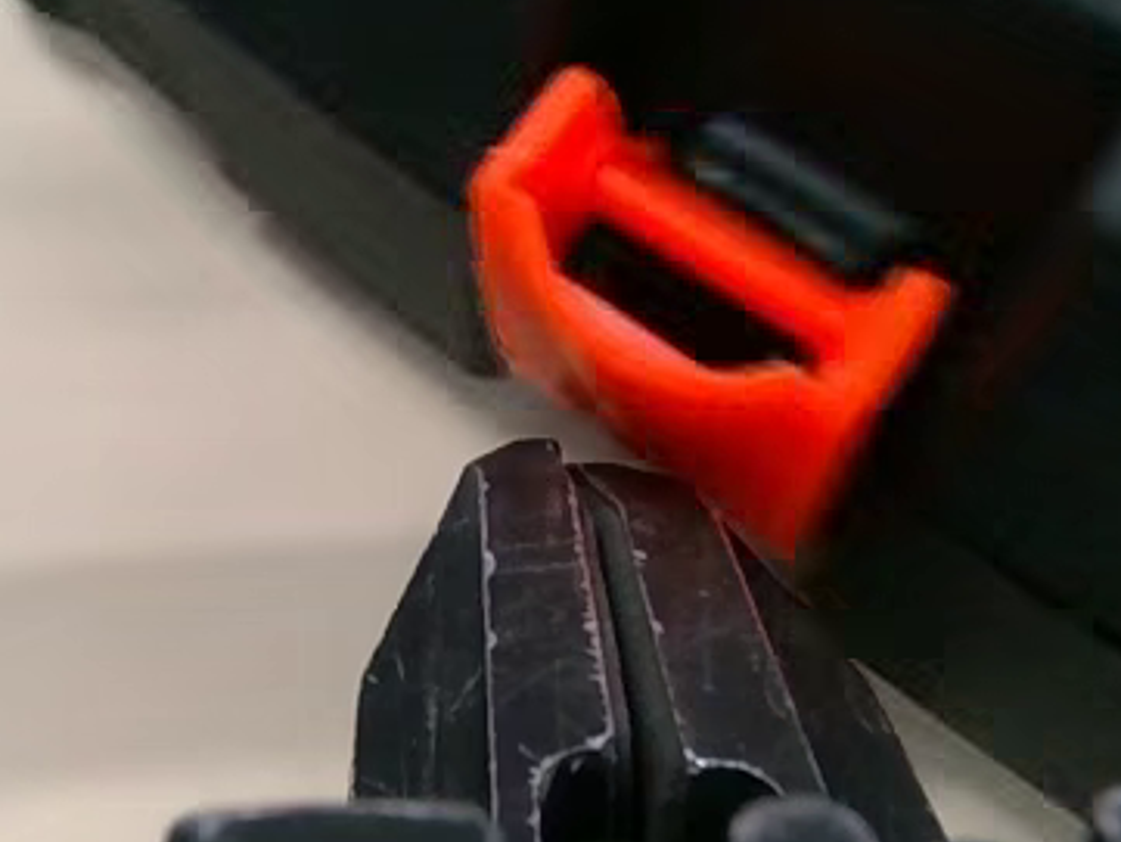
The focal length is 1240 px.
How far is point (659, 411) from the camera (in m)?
0.08
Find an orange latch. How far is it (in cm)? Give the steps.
Position in the image: (768, 430)
Opposite edges: (472, 185), (873, 423)
Size in pixels = √((873 - 472)² + (423 - 185)²) = 466 px
True size ≈ 3.0 cm
Depth = focal length · true size / size in pixels = 1240 · 3.0 / 466 = 8.0 cm
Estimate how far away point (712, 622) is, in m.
0.07
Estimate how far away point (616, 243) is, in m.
0.09
